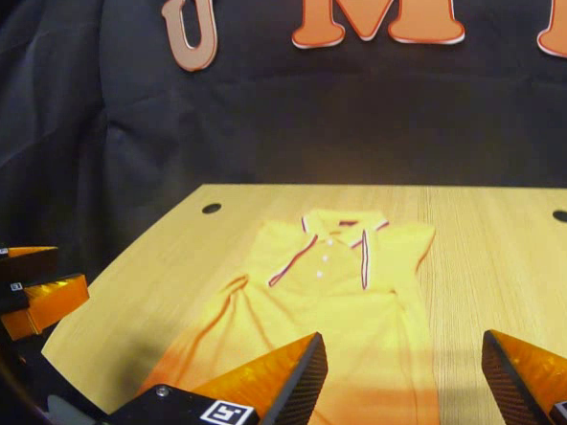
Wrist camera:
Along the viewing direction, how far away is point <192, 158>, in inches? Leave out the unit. 35.3
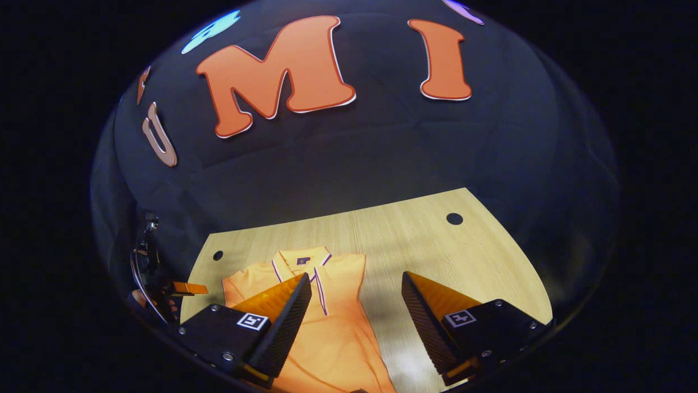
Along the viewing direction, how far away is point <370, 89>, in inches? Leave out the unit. 12.8
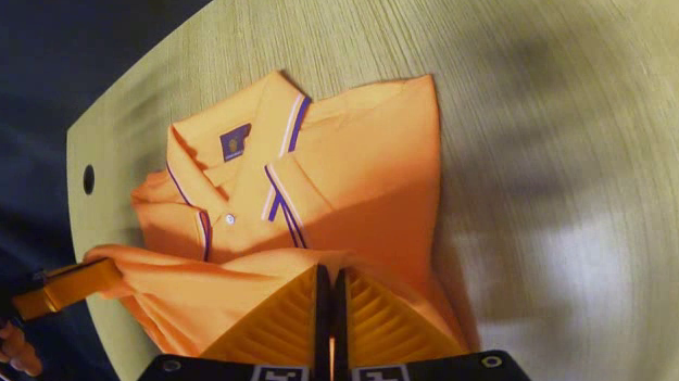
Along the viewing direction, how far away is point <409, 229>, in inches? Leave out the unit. 8.2
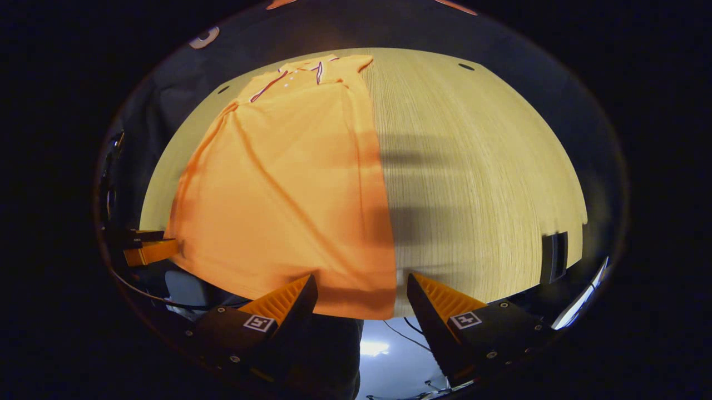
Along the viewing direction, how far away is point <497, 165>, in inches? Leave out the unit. 6.7
